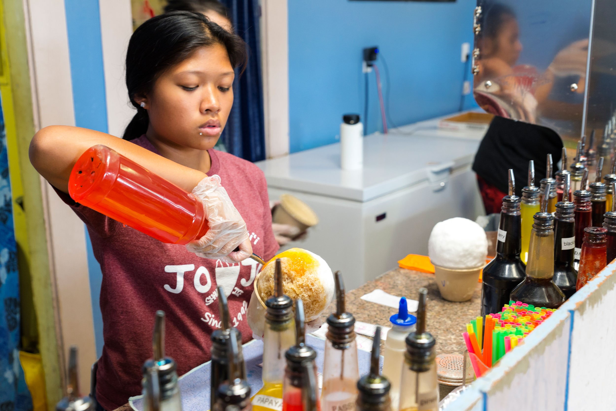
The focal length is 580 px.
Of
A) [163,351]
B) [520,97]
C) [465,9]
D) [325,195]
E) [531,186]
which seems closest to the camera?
[163,351]

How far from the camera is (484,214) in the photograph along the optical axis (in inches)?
125

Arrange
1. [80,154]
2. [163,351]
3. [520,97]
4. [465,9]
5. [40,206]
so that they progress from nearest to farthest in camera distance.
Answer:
[163,351] → [80,154] → [520,97] → [40,206] → [465,9]

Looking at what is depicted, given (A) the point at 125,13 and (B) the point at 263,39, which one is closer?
(A) the point at 125,13

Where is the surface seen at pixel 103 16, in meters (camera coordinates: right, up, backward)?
(-0.74, 0.69, -2.09)

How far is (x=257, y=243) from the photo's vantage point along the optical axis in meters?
1.41

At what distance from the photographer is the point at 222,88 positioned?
1.28 meters

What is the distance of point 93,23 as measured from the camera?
208 centimetres

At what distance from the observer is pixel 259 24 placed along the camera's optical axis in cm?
279

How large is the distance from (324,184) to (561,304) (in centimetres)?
161

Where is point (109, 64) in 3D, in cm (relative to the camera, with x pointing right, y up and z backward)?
(-73, 52, -214)

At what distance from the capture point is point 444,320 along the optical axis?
52.0 inches

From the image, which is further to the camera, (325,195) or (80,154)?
(325,195)

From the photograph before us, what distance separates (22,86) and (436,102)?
312 centimetres

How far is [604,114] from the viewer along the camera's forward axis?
1481 millimetres

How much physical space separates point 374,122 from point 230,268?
257cm

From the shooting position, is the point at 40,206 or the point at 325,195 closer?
the point at 40,206

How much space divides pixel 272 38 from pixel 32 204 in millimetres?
1379

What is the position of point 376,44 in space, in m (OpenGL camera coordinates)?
(0.42, 1.00, -3.59)

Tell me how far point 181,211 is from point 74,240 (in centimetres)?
139

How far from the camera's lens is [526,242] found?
3.83 ft

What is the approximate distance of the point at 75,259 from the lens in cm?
216

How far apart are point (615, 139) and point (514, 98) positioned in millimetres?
279
